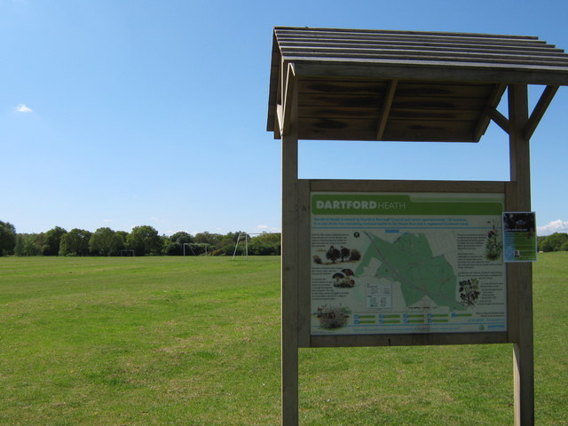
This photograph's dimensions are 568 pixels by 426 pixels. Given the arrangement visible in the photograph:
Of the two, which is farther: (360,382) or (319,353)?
(319,353)

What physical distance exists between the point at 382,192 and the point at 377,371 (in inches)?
187

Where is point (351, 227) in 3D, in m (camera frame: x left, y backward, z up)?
(-0.67, -4.94, -0.15)

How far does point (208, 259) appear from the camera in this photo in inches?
2459

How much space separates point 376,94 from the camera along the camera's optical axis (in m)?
5.73

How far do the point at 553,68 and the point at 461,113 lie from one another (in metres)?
1.37

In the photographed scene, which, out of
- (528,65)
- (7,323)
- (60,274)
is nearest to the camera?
(528,65)

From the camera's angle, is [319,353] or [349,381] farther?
[319,353]

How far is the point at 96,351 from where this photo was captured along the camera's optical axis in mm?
10703

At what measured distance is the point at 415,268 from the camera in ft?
16.5

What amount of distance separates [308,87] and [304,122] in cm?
54

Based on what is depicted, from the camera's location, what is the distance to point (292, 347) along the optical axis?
485 centimetres

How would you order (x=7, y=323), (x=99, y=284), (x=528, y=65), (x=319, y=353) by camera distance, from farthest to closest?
1. (x=99, y=284)
2. (x=7, y=323)
3. (x=319, y=353)
4. (x=528, y=65)

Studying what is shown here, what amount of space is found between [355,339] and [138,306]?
14.0 metres

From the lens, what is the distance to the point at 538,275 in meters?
28.6

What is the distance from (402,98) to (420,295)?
7.64 feet

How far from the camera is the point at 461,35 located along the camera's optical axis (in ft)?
18.5

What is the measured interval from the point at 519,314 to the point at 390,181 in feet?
6.34

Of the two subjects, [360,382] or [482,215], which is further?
[360,382]

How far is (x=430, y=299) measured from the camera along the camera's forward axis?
5.02 m

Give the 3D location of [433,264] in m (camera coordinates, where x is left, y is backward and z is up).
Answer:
(-1.53, -5.06, -0.52)

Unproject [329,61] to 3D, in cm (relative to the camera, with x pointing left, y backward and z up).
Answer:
(-40, -438, 134)

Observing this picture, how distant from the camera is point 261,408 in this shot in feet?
22.2
